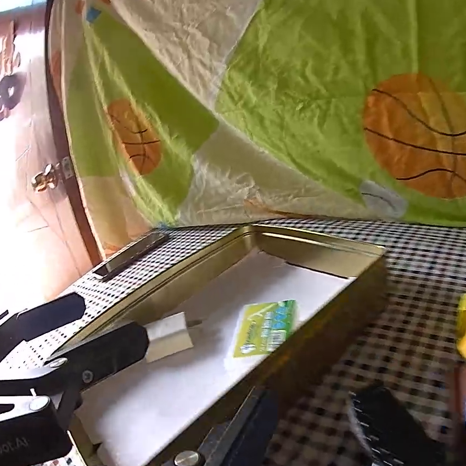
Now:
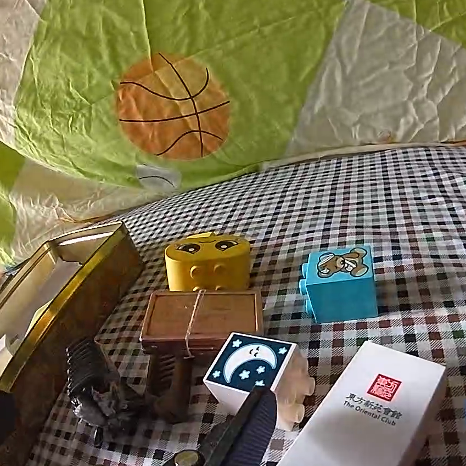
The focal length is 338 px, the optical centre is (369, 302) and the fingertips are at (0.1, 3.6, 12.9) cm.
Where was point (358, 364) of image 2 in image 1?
out of view
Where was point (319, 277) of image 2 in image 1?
out of view
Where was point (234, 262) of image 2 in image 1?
out of view
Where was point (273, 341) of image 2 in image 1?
out of view
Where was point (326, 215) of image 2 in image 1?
out of view
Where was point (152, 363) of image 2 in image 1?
[457, 429]
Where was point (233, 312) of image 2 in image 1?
out of view
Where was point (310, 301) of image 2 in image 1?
out of view
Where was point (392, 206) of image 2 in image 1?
out of view
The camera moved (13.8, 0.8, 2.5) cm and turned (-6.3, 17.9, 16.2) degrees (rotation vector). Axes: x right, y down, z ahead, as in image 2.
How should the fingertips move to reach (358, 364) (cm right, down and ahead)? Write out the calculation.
Match in image 1: out of view, so can't triangulate
Depth by eye ≈ 14.5 cm
Right of the camera = (x - centre x) · depth / focal length = (358 - 369) · 14.5 / 338 = -0.5 cm
Down from the camera = (y - centre y) · depth / focal length = (364 - 302) · 14.5 / 338 = 2.7 cm
From the fingertips = (right, down, depth) - fingertips = (-0.5, 2.7, 14.5) - (0.1, 3.6, 12.9) = (-0.6, -0.9, 1.6) cm
Is that point where the fingertips would close? no
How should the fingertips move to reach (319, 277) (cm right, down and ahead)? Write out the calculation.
Match in image 1: out of view, so can't triangulate
Depth by eye ≈ 18.4 cm
Right of the camera = (x - centre x) · depth / focal length = (319 - 369) · 18.4 / 338 = -2.7 cm
Down from the camera = (y - centre y) · depth / focal length = (277 - 302) · 18.4 / 338 = -1.4 cm
From the fingertips = (right, down, depth) - fingertips = (-2.7, -1.4, 18.4) - (0.1, 3.6, 12.9) = (-2.8, -5.0, 5.5) cm
Is that point where the fingertips would close? no
